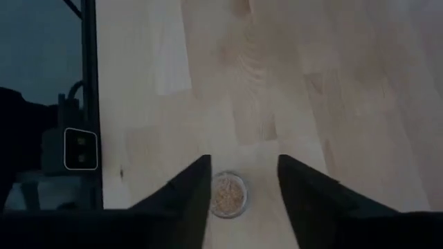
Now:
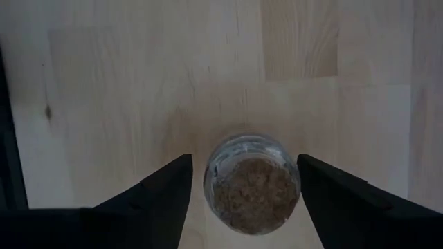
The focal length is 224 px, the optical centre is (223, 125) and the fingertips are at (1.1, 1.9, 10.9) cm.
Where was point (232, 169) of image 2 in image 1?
[219, 185]
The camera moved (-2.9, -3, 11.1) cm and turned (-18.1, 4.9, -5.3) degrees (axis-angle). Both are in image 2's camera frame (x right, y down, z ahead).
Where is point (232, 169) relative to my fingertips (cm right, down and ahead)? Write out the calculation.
In image 1: (219, 185)
Lens distortion: small
Without the rotation = (219, 185) rotated by (18.1, -4.9, 5.3) degrees = (198, 112)
Shift in y = 112 - 169 = -57 px
Pixels from centre = 112 - 125 = -13 px
Depth = (focal length * move down - pixels from centre * move ahead) / shift = (224 * (-3) - (-13) * 11.1) / (-57) = (-672 - (-144.3)) / (-57) = -527.7 / (-57) = 9.3 cm
Right of the camera = (x - centre x) * depth / focal length = (232 - 223) * 9.3 / 224 = 0.4 cm
Down from the camera = (y - centre y) * depth / focal length = (169 - 125) * 9.3 / 224 = 1.8 cm
From the fingertips = (right, down, depth) - fingertips = (0.4, 1.8, 9.3) - (1.1, 1.9, 10.9) = (-0.7, -0.1, -1.6) cm
Between the fingers? yes
